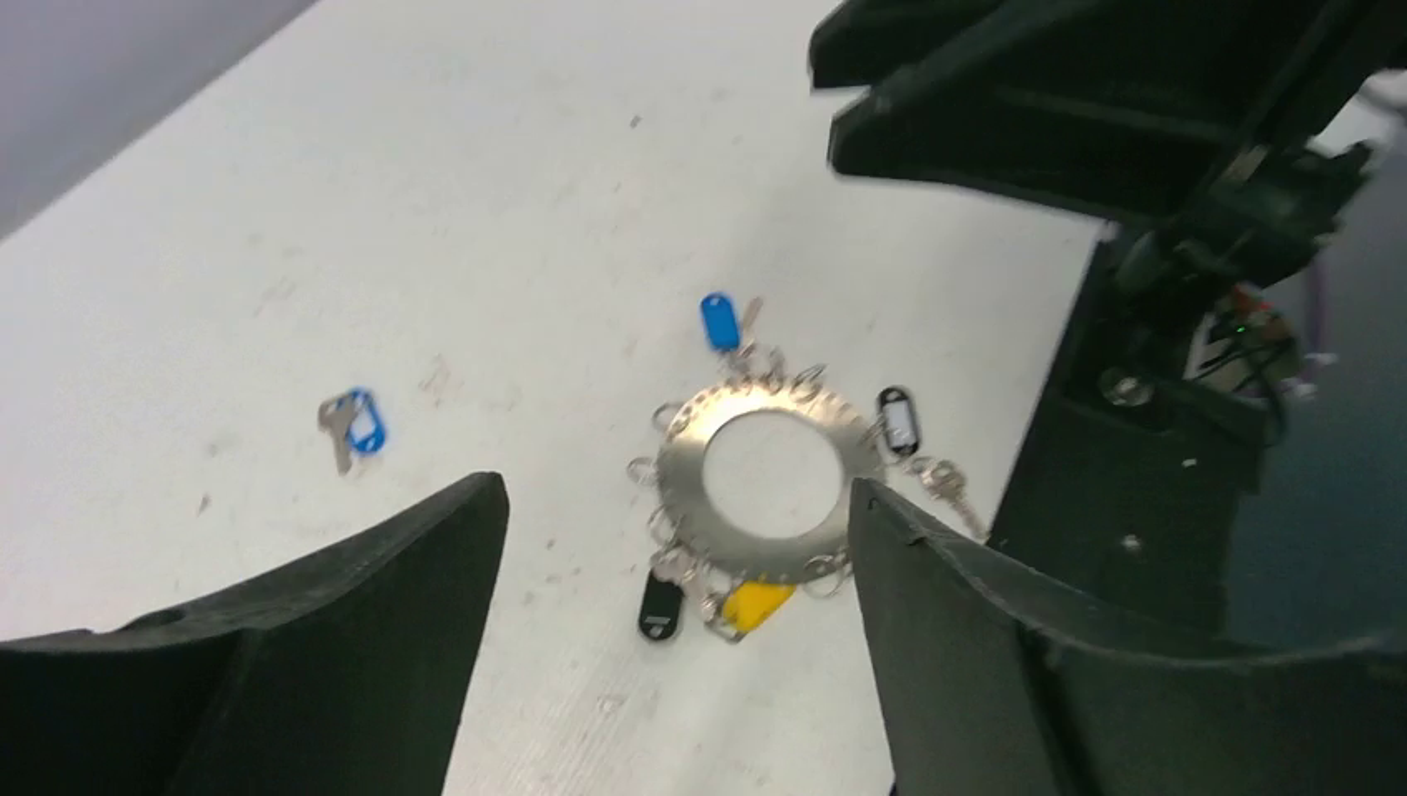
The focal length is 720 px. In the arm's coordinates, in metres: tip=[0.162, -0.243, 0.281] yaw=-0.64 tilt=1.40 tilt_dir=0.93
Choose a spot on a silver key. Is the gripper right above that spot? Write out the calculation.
Silver key: at (334, 415)
Going straight down, the gripper lands at: (678, 686)
Offset right in the image ≈ -0.223 m
Offset up in the image ≈ 0.158 m
Image right, in the arm's axes = (cos(yaw), sin(yaw)) = (cos(-0.64), sin(-0.64)) = (0.802, -0.597)
Image up, in the arm's axes = (-sin(yaw), cos(yaw)) = (0.597, 0.802)
Move = offset right * image right + offset up * image up = -0.223 * (0.802, -0.597) + 0.158 * (0.597, 0.802) = (-0.085, 0.260) m
Goal = tip + move = (0.162, -0.243) + (-0.085, 0.260) = (0.077, 0.017) m
Distance to move = sqrt((-0.085)^2 + 0.260^2) = 0.274 m
Lined up (within 0.02 m)? 0.274 >= 0.02, so no
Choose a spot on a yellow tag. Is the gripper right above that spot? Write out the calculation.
Yellow tag: at (754, 601)
Going straight down, the gripper lands at: (678, 686)
Offset right in the image ≈ 0.041 m
Offset up in the image ≈ 0.045 m
Image right, in the arm's axes = (cos(yaw), sin(yaw)) = (cos(-0.64), sin(-0.64)) = (0.802, -0.597)
Image up, in the arm's axes = (-sin(yaw), cos(yaw)) = (0.597, 0.802)
Move = offset right * image right + offset up * image up = 0.041 * (0.802, -0.597) + 0.045 * (0.597, 0.802) = (0.060, 0.012) m
Goal = tip + move = (0.162, -0.243) + (0.060, 0.012) = (0.222, -0.231) m
Distance to move = sqrt(0.060^2 + 0.012^2) = 0.061 m
Lined up (within 0.02 m)? 0.061 >= 0.02, so no
